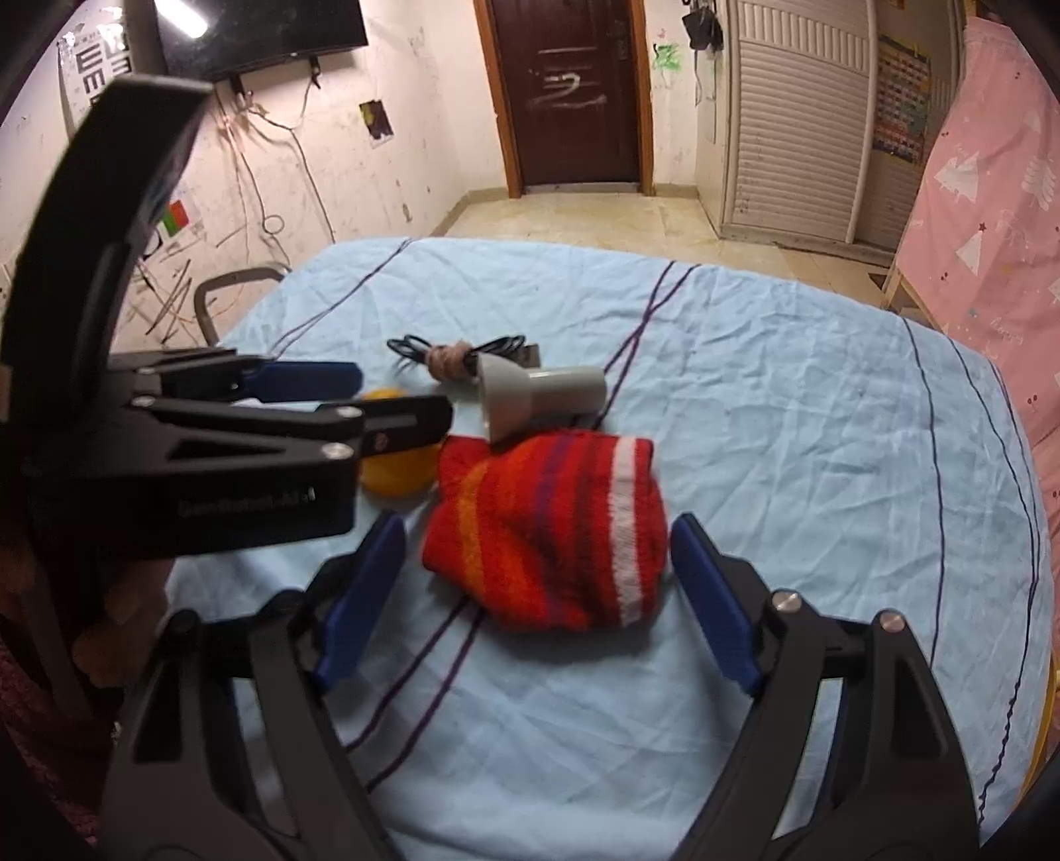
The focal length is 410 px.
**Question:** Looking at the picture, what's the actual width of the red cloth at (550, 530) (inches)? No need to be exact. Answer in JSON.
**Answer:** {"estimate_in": 3}

